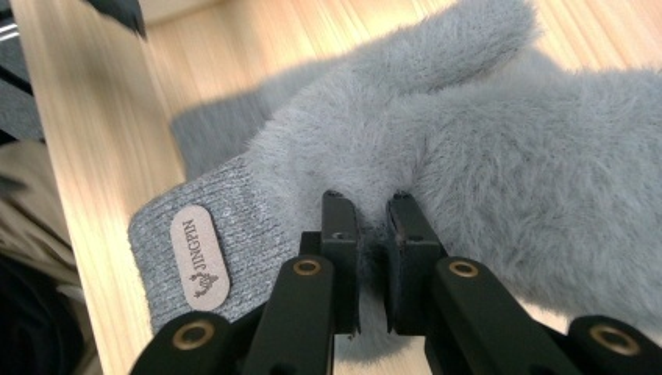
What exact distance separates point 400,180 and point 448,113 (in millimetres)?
25

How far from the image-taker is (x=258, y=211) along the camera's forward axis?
100 mm

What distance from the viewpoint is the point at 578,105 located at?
9.9 centimetres

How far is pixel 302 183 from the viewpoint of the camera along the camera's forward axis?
3.94 inches

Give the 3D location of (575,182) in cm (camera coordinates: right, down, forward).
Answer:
(6.8, -0.2, 9.4)

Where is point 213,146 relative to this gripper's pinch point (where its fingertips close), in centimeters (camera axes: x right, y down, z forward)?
(-7.4, -2.9, 7.5)

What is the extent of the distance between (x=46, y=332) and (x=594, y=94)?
390mm

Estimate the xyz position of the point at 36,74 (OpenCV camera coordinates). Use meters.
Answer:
(-0.203, -0.078, 0.233)

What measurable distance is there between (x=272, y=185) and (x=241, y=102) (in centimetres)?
11.2

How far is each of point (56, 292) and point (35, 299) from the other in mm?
15

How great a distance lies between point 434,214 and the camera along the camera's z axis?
99mm

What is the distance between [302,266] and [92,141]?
22.0 centimetres

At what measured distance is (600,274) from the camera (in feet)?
0.30

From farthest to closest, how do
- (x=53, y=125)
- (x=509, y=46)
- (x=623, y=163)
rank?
(x=53, y=125), (x=509, y=46), (x=623, y=163)

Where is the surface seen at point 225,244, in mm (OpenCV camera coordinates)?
(-31, 17, 99)

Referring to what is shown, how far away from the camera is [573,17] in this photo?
0.23 m

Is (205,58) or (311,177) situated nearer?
(311,177)

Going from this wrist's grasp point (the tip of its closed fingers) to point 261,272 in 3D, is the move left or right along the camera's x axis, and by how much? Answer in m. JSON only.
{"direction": "left", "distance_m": 0.028}

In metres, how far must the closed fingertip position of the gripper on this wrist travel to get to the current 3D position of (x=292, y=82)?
0.14

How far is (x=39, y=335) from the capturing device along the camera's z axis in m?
0.28

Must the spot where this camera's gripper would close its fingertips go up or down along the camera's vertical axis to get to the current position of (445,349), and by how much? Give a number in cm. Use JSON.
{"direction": "down", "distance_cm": 2.3}

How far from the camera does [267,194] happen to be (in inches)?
3.99

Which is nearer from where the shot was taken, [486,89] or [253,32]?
[486,89]

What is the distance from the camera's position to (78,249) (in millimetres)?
207

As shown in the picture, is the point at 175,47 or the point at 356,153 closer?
the point at 356,153

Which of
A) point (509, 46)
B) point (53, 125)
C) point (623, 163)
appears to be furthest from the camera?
point (53, 125)

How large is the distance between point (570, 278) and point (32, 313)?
1.229 ft
